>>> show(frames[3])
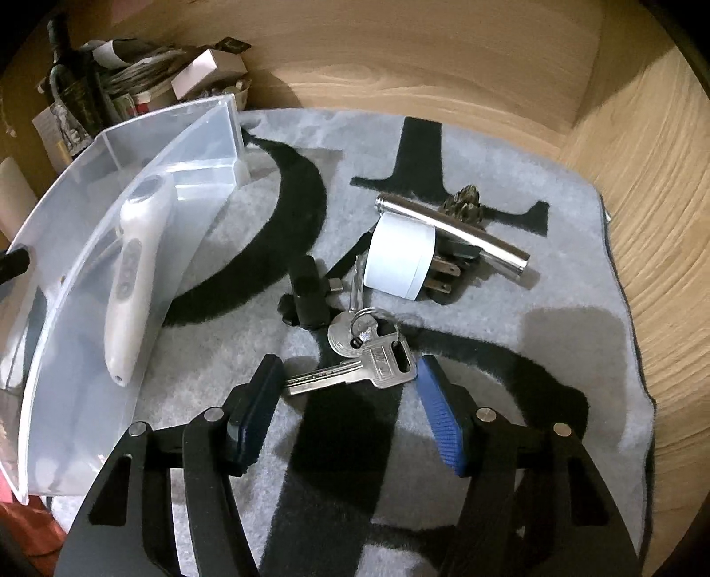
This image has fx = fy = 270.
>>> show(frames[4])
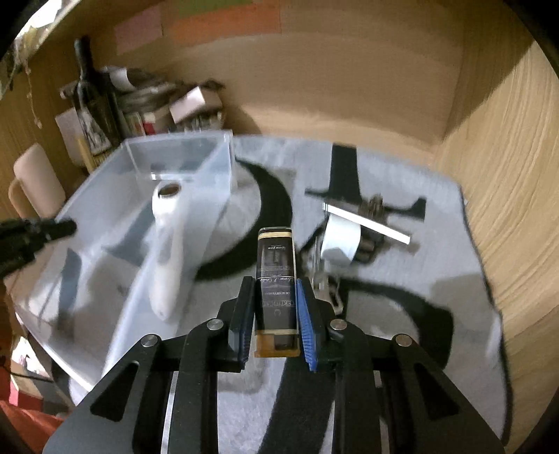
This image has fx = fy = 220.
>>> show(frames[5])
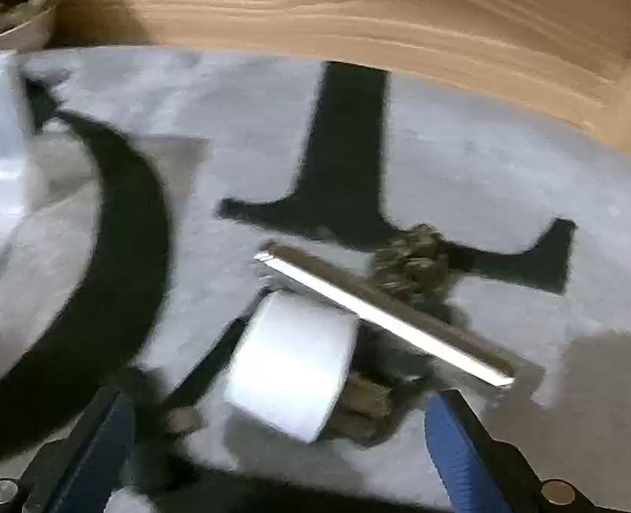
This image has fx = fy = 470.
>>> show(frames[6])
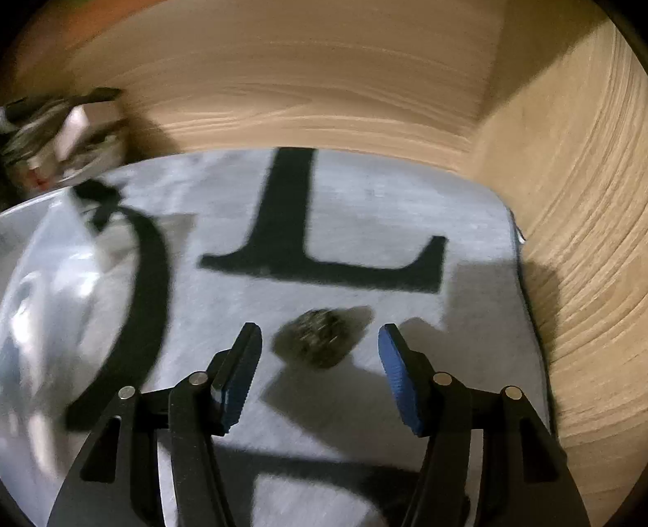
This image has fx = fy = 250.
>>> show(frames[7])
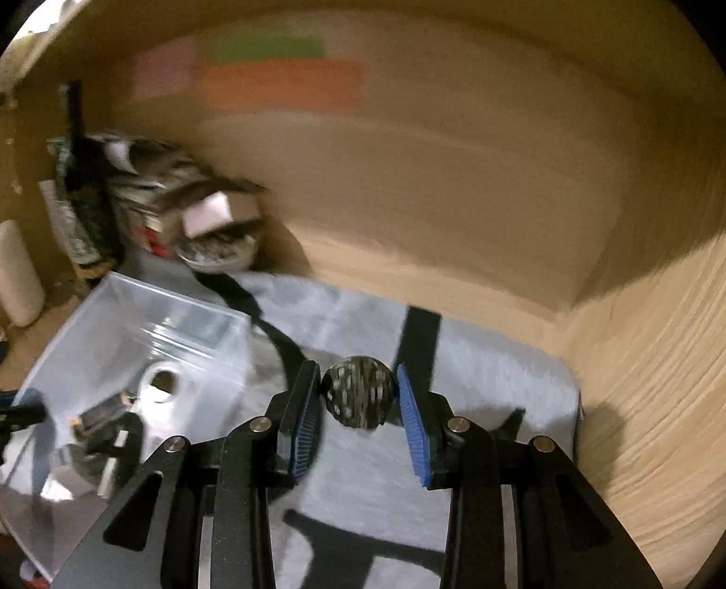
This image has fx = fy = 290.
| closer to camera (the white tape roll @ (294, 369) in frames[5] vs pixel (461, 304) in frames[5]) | white tape roll @ (294, 369) in frames[5] |
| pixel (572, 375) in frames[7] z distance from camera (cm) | 25.5 |
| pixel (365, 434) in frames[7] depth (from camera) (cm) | 21.7 |
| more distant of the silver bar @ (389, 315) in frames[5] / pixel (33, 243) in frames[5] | pixel (33, 243) in frames[5] |
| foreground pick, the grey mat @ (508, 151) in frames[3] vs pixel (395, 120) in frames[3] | grey mat @ (508, 151) in frames[3] |
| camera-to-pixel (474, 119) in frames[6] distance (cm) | 21.6 |
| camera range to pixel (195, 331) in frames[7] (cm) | 22.0 |
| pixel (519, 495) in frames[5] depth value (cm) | 7.1 |
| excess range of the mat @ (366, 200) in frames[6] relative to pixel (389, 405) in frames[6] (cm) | 8.4 |
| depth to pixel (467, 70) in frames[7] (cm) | 20.1 |
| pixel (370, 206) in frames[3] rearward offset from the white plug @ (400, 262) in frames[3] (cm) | 5.5 |
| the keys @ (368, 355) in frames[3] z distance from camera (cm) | 12.4 |
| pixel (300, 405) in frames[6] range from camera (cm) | 11.2 |
